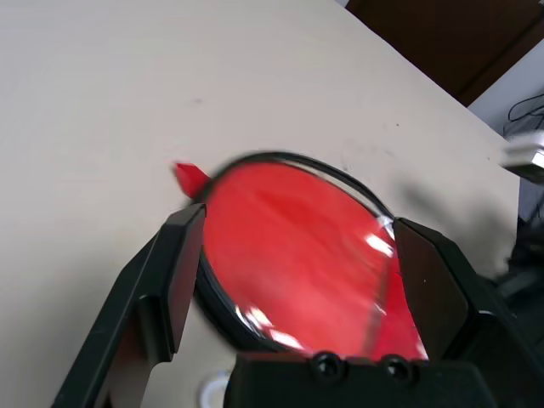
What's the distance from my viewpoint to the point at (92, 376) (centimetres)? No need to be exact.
About 6 centimetres.
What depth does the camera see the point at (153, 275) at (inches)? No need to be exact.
About 3 inches.
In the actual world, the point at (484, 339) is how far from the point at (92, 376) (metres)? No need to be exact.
About 0.08 metres.
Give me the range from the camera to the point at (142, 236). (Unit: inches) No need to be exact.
About 8 inches.
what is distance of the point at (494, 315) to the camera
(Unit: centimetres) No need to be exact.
About 8 centimetres.
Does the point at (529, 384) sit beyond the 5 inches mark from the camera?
No.
